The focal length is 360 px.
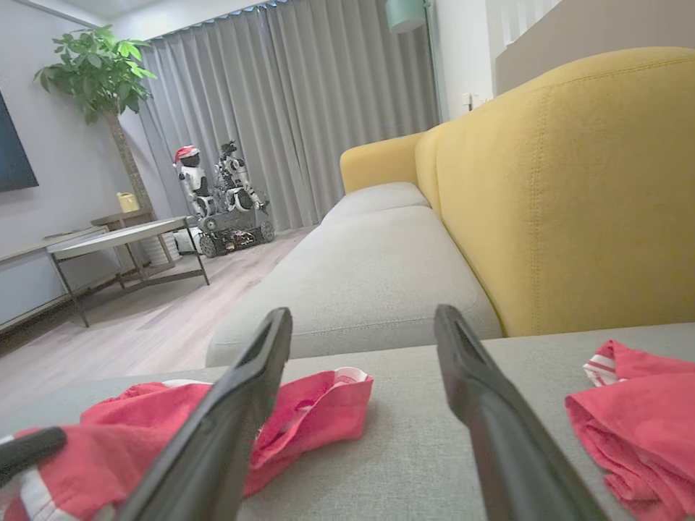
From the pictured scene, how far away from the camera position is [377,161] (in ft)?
9.359

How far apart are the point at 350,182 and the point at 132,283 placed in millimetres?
1966

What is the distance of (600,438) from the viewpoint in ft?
0.748

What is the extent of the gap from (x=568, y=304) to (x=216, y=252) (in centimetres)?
326.2

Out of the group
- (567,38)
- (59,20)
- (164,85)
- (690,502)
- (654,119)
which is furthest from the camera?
(164,85)

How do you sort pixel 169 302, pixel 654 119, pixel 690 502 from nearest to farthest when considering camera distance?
pixel 690 502 < pixel 654 119 < pixel 169 302

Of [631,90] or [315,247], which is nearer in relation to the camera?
[631,90]

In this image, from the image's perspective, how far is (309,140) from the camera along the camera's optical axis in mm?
3721

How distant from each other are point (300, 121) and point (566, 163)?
354.6 centimetres

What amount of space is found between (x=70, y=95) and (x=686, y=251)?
12.938ft

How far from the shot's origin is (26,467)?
0.131 metres

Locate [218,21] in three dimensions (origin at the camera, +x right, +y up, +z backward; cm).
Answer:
(-121.0, 224.1, -351.6)

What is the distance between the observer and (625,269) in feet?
1.534

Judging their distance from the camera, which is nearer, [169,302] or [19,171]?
[169,302]

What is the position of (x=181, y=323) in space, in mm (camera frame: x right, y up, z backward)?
(-841, -319, -1811)

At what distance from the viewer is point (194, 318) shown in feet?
6.031

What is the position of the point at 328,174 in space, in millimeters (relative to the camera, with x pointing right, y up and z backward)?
(-196, 886, -3780)

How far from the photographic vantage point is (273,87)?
3.624 meters

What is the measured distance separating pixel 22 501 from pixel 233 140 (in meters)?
3.854

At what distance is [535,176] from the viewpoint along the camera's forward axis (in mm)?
477

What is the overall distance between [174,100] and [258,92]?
0.872 meters

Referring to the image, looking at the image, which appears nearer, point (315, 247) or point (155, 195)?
point (315, 247)

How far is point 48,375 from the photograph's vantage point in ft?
4.989
